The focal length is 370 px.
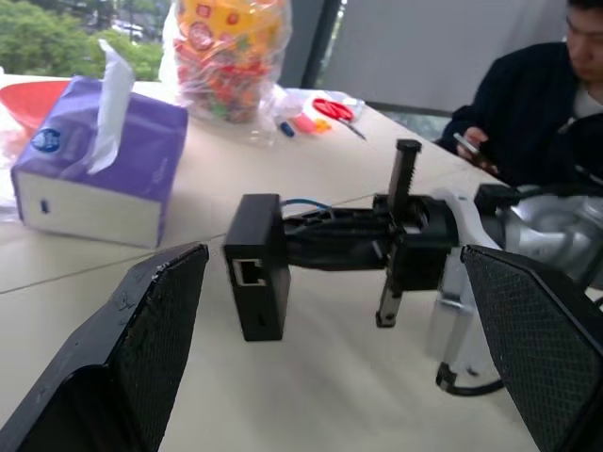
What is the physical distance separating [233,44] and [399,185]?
337 mm

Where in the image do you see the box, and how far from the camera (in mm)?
[255,267], 153 mm

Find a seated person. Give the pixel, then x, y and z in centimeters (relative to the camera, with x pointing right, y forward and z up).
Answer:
[528, 104], at (55.7, 91.0, 30.0)

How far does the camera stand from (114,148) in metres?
0.238

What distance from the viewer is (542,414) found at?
2.68 inches

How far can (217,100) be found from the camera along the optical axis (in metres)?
0.466

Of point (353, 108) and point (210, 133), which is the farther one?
point (353, 108)

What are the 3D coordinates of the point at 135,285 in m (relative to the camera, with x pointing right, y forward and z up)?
(-0.032, 0.070, -0.011)

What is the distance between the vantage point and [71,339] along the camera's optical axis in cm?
6.1

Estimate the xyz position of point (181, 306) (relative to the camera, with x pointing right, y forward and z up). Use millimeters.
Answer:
(-27, 82, -18)

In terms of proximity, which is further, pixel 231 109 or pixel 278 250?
pixel 231 109

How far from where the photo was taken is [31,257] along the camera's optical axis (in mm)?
245

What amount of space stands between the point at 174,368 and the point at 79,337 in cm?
2.2

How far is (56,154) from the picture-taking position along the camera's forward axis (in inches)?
9.12

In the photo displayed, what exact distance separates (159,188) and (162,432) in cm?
21.3

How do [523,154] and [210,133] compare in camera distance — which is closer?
[210,133]

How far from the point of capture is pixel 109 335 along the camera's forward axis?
0.060m

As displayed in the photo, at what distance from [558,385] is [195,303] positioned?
0.252 feet

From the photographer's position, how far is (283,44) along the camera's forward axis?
0.491 meters
